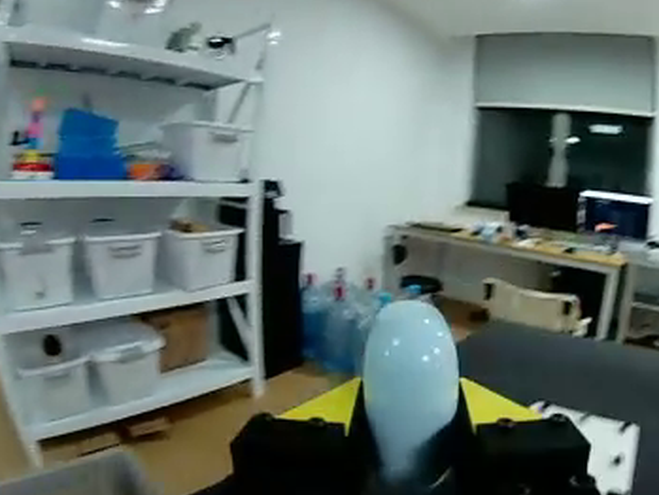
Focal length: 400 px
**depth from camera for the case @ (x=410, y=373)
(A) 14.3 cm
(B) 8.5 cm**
B

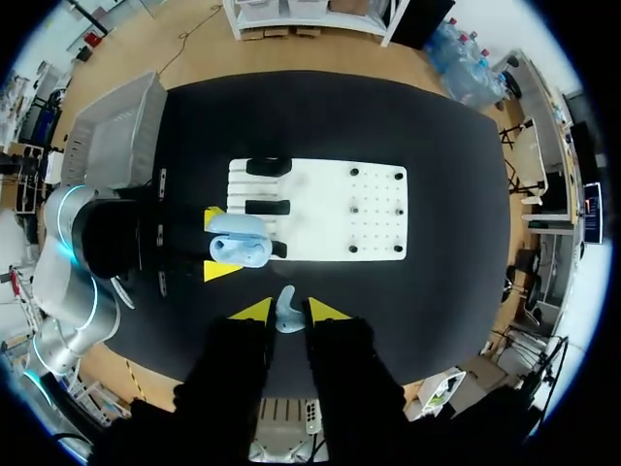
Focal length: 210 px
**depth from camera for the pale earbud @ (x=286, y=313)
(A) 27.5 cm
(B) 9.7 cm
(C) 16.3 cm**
B

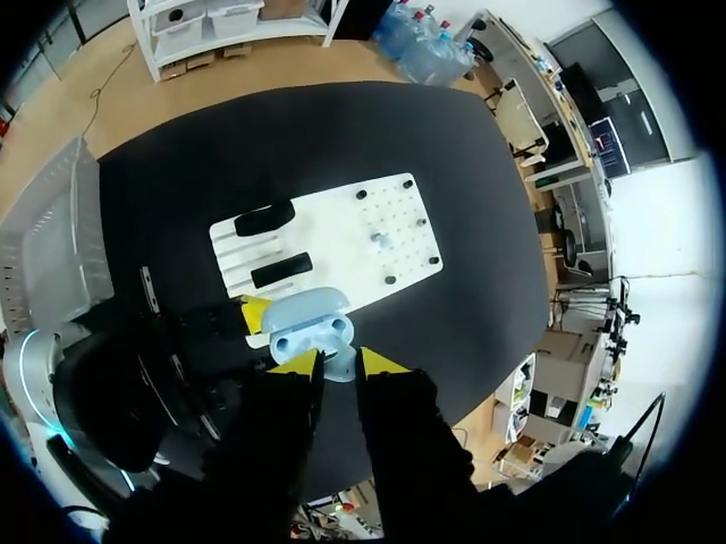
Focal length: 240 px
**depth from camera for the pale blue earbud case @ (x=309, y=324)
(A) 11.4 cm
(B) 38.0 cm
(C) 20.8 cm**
A

